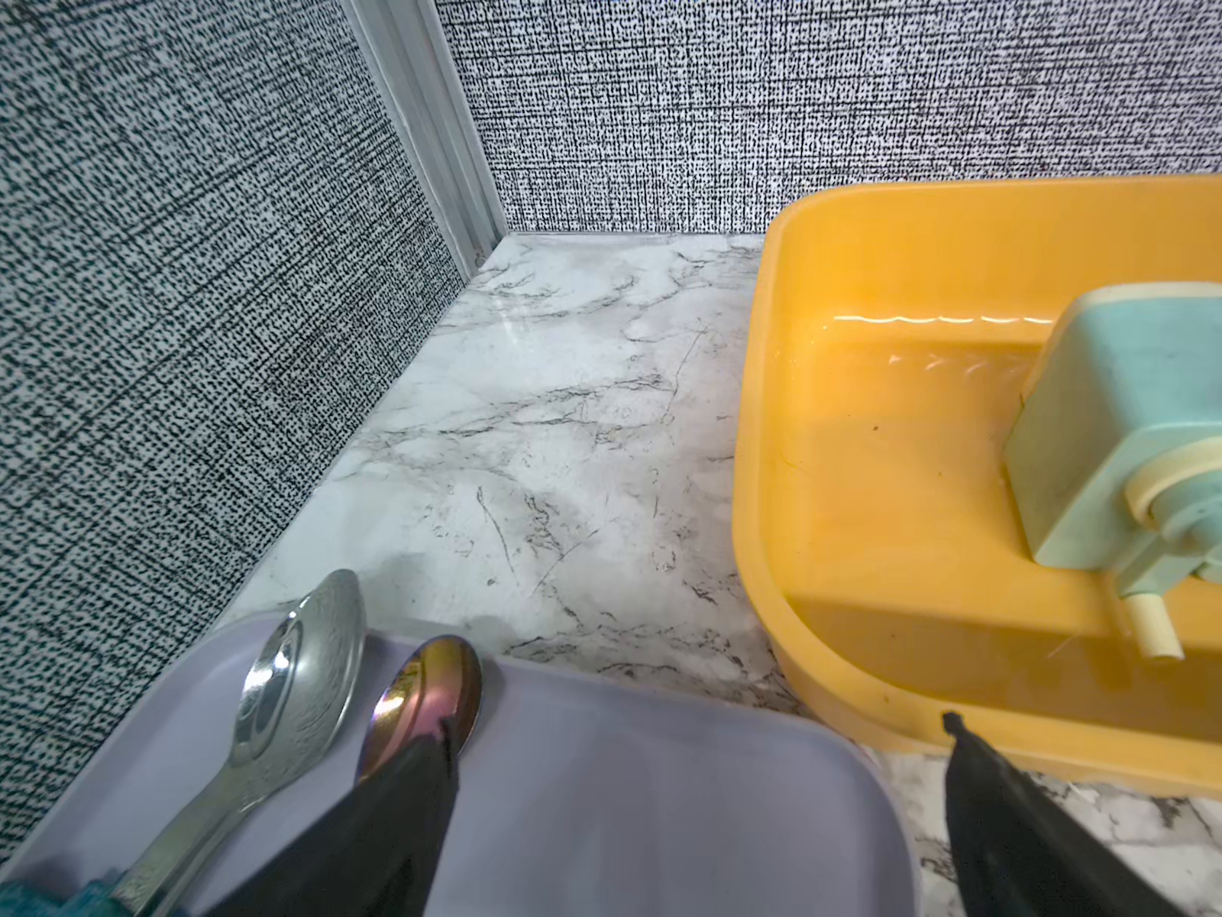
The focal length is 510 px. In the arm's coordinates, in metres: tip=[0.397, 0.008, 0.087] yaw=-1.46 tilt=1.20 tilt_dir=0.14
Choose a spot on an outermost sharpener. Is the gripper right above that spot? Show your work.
Outermost sharpener: pixel (1180, 422)
Going straight down, the gripper lands at: (702, 828)
Gap right in the image ≈ 0.132 m
Gap up in the image ≈ 0.074 m
Image right, in the arm's axes = (cos(yaw), sin(yaw)) = (cos(-1.46), sin(-1.46)) = (0.111, -0.994)
Image up, in the arm's axes = (-sin(yaw), cos(yaw)) = (0.994, 0.111)
Move = gap right · image right + gap up · image up = 0.132 · (0.111, -0.994) + 0.074 · (0.994, 0.111) = (0.088, -0.123) m
Target = tip + move = (0.397, 0.008) + (0.088, -0.123) = (0.485, -0.115) m
Distance to move = √(0.088² + (-0.123)²) = 0.151 m
Lined up (within 0.02 m)? 0.151 ≥ 0.02, so no
